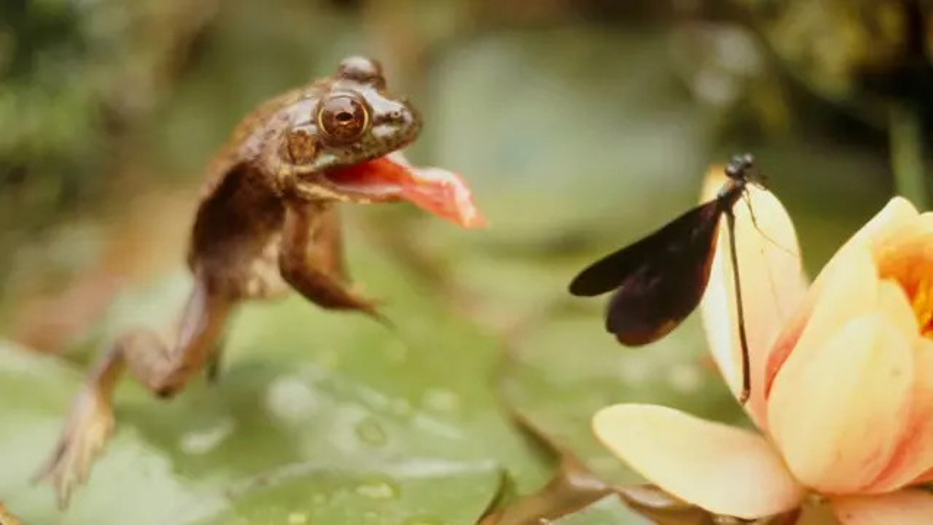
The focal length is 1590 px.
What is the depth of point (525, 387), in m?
0.272
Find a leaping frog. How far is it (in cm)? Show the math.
Location: (270, 236)
Edge pixels: (38, 477), (401, 101)
Size in the image = sqrt((401 - 38)**2 + (477 - 101)**2) = 523 px
Real size ~ 8.0 cm
Distance from the camera = focal length * real size / size in the image = 1590 * 8.0 / 523 = 24.3 cm
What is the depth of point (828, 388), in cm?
20.2
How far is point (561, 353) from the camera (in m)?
0.285
